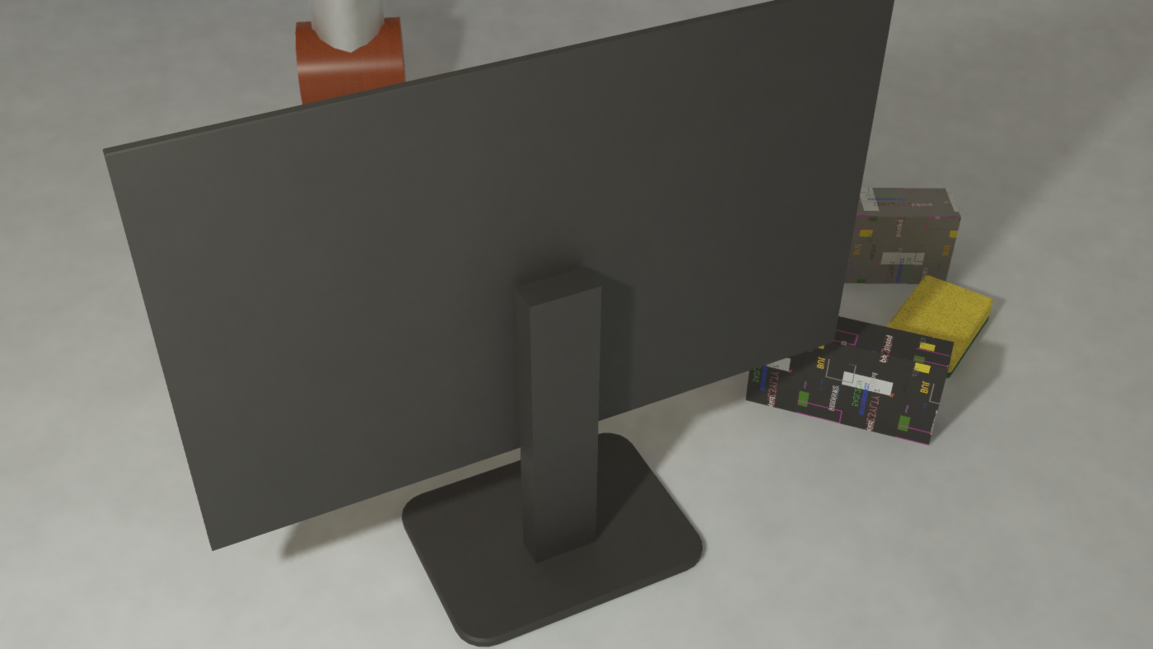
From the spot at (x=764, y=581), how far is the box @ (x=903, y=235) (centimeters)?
44.4 cm
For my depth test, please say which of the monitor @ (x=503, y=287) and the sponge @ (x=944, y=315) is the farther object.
the sponge
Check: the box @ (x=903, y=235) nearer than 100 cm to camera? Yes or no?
no
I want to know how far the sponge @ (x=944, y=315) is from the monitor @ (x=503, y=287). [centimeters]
56.7 cm
